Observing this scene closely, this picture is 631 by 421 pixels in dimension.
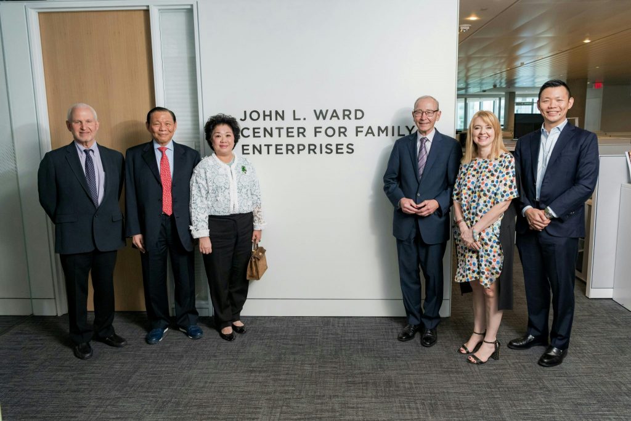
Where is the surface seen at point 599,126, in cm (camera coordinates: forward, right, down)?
(2095, 1244, -369)

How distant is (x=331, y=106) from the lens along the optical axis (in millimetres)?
3740

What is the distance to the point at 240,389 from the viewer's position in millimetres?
2852

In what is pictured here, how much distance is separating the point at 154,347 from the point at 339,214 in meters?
1.71

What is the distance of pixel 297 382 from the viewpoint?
9.58 feet

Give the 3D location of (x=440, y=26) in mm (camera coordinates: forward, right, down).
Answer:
(3582, 938, -1378)

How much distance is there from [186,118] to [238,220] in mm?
1040

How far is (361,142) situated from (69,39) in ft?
8.15

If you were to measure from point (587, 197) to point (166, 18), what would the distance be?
3297mm

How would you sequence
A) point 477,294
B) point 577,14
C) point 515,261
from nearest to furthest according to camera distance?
1. point 477,294
2. point 515,261
3. point 577,14

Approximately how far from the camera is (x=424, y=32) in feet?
11.8

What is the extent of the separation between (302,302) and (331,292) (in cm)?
26

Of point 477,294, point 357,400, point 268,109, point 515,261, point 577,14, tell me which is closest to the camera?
point 357,400

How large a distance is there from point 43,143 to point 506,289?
3.69m

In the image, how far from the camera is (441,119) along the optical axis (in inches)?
145

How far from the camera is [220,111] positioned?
3.78m

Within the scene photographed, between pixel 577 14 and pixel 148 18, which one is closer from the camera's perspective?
pixel 148 18

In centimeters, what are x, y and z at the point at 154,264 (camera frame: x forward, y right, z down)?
(349, -118, 39)

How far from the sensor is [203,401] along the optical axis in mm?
2725

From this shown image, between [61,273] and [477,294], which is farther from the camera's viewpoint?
[61,273]

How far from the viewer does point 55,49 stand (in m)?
3.86

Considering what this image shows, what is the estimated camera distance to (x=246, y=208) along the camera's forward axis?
350 cm

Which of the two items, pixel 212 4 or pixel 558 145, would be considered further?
pixel 212 4
